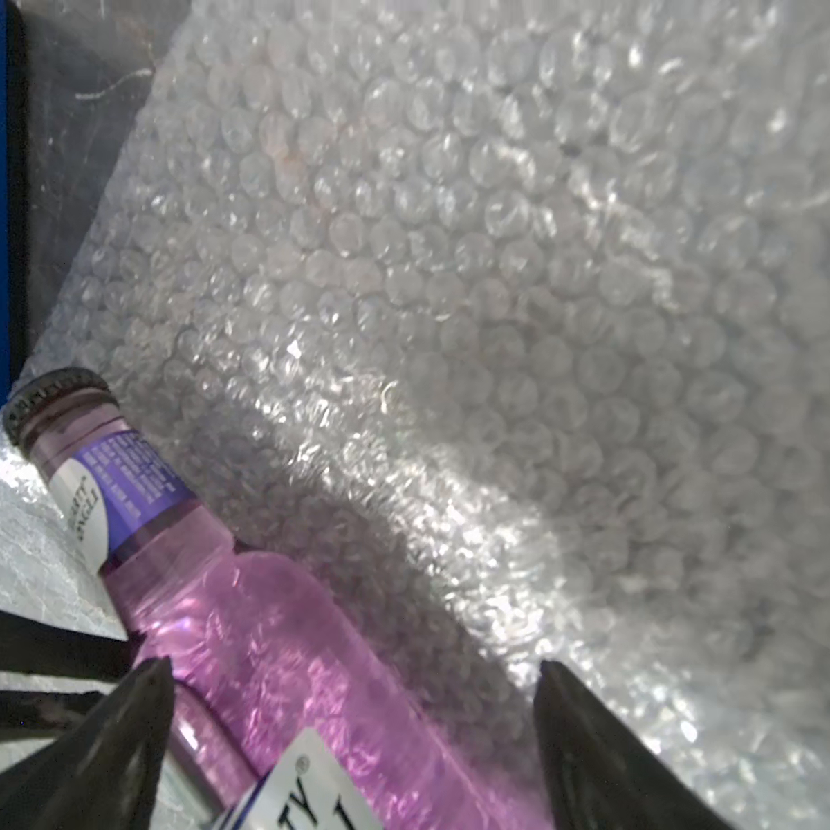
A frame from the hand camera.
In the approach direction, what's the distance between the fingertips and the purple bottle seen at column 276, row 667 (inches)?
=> around 0.5 in
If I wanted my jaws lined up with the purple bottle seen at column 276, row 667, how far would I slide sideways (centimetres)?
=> 2.1 cm to the left
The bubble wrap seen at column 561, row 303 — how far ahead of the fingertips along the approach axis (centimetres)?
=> around 4.3 cm
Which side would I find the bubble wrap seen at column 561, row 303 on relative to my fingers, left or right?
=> right
